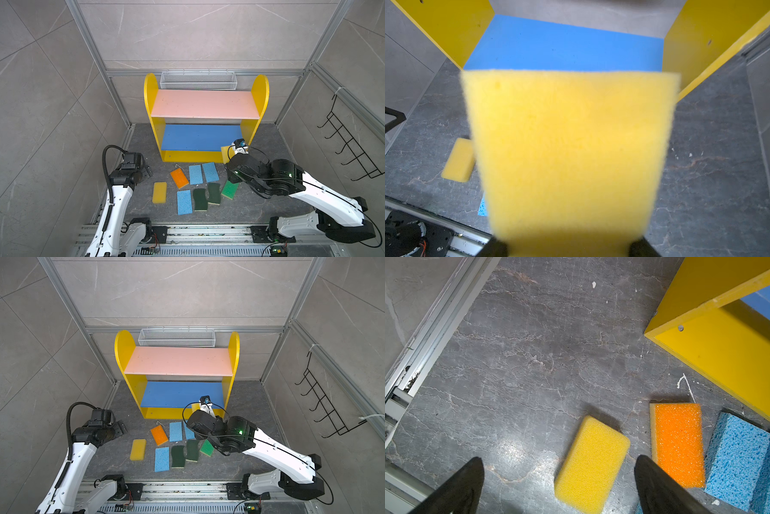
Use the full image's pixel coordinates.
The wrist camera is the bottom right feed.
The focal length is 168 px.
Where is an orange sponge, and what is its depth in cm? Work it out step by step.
Position in the image: (678, 442)
Edge pixels: (651, 446), (702, 444)
Span in pixels = sqrt((702 - 651)^2 + (446 - 444)^2) = 51 px
Real span ≈ 7.3 cm
Distance = focal length * real span / span in pixels = 168 * 7.3 / 51 = 24.0 cm
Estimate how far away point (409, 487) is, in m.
0.241
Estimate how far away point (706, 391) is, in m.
0.277
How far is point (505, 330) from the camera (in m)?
0.264
